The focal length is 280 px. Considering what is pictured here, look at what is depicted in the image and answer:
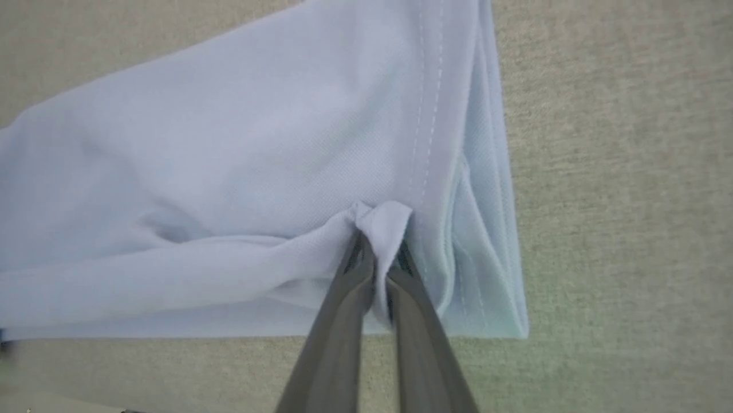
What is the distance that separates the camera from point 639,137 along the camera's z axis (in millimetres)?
80

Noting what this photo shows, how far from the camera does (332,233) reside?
10.7 cm

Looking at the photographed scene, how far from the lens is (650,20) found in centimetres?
7.7

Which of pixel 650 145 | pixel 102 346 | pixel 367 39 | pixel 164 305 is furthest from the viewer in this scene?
pixel 102 346

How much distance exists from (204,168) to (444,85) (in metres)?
0.111

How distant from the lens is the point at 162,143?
13.9 centimetres

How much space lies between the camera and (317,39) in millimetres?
114

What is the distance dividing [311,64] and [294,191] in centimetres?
5.3

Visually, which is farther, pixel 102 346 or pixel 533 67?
pixel 102 346

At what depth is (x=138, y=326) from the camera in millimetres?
152

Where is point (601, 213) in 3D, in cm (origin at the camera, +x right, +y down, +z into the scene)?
(7.2, 0.2, 8.5)

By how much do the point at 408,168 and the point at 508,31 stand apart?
5.4 cm

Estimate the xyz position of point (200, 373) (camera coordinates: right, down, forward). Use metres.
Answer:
(-0.088, 0.087, 0.145)

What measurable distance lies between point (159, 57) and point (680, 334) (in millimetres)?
238

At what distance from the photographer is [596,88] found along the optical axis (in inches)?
3.25

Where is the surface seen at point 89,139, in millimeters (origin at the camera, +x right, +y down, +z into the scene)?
(-158, -39, 154)

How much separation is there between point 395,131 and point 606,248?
79 mm

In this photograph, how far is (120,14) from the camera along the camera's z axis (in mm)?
148

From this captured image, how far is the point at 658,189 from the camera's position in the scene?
0.081m

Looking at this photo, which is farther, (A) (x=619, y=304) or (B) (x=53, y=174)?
(B) (x=53, y=174)

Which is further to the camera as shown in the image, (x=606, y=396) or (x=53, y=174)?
(x=53, y=174)

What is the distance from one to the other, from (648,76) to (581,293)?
0.223ft

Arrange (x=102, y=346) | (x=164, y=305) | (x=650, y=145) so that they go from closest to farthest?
(x=650, y=145), (x=164, y=305), (x=102, y=346)
